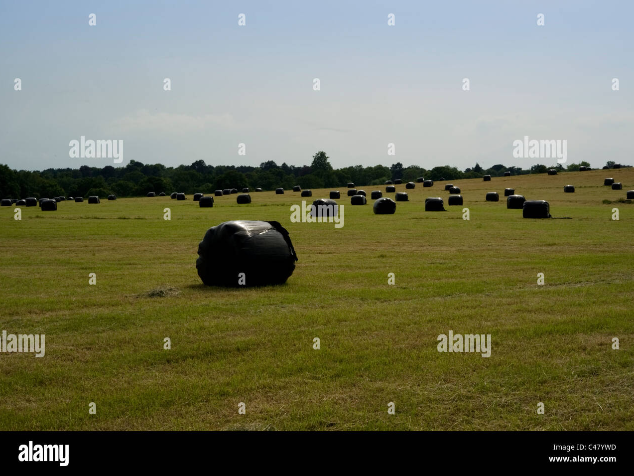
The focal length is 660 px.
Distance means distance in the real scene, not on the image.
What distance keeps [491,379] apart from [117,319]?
6.92 meters

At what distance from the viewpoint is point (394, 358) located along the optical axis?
368 inches

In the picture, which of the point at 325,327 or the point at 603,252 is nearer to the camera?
the point at 325,327

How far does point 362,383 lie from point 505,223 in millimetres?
28516

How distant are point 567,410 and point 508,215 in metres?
35.4

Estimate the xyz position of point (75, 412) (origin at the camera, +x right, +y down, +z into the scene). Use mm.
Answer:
(-2742, 1985, 7466)

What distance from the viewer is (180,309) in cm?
1277

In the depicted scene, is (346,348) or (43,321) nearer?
(346,348)

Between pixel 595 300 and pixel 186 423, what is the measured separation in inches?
362

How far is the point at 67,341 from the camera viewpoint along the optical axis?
34.7 feet

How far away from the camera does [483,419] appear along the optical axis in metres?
7.16

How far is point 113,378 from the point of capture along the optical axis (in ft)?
28.5

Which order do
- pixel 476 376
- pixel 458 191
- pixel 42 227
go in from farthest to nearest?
1. pixel 458 191
2. pixel 42 227
3. pixel 476 376

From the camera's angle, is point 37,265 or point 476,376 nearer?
point 476,376

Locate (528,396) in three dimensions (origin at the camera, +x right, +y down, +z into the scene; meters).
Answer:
(2.51, 1.88, 7.81)

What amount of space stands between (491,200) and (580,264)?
40.9 m

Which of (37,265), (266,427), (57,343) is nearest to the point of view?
(266,427)

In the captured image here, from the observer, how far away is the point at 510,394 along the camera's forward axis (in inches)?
312

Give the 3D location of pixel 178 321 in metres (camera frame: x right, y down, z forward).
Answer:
(-2.48, 1.50, 11.76)

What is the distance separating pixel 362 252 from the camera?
22749 millimetres

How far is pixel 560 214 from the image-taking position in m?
42.1

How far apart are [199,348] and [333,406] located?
123 inches

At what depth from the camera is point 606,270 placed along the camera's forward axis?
17.2 meters
